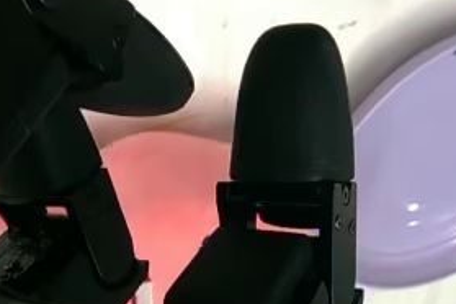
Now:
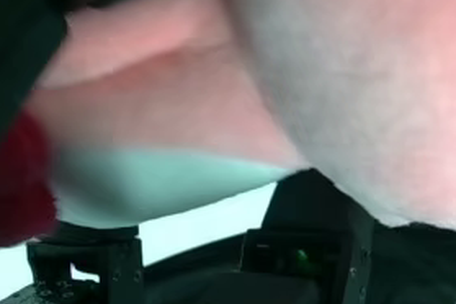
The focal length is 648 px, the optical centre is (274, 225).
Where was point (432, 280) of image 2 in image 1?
out of view
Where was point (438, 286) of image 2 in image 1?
out of view
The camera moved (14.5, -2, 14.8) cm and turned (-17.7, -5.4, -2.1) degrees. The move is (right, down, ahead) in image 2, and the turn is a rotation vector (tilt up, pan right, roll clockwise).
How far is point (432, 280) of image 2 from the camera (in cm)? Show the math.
Match in image 1: out of view, so can't triangulate
Depth: about 79.3 cm
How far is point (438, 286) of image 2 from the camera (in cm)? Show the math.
Match in image 1: out of view, so can't triangulate
Depth: about 79.0 cm
